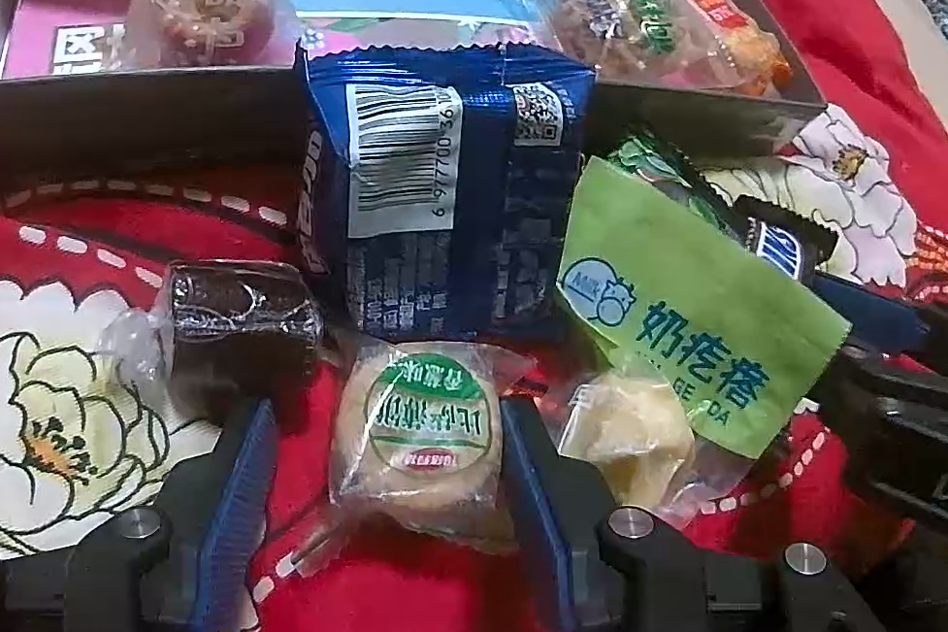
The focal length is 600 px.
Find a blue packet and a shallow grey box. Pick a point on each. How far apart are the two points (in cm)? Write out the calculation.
Blue packet: pixel (443, 211), depth ~ 11.8 cm
Shallow grey box: pixel (94, 118), depth ~ 11.5 cm
Offset in the image plane ~ 7.7 cm
Depth offset = 11.8 - 11.5 = 0.3 cm
Distance = sqrt(offset in the image plane**2 + depth offset**2) = sqrt(7.7**2 + 0.3**2) = 7.7 cm
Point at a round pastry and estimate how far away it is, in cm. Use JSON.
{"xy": [419, 444], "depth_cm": 10.2}
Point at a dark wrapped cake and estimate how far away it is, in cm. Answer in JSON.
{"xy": [240, 327], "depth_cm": 10.1}
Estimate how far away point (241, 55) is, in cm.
13.0
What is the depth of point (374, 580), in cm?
10.8
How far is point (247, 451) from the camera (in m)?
0.093
